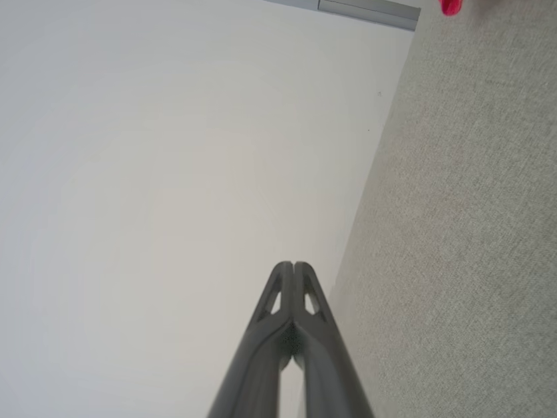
distance camera to the surface at <433, 406>: 7.5 inches
distance camera to the surface at <408, 194>: 10.4 inches
distance camera to the surface at <418, 94>: 10.9 inches
distance camera to the surface at <148, 59>: 22.6 inches
distance camera to the surface at <66, 97>: 22.9 inches
distance camera to the surface at <52, 256>: 26.2 inches
depth reading for the surface at <182, 300>: 29.0 inches
distance between the surface at <408, 194> and the surface at <182, 300>: 24.2 inches
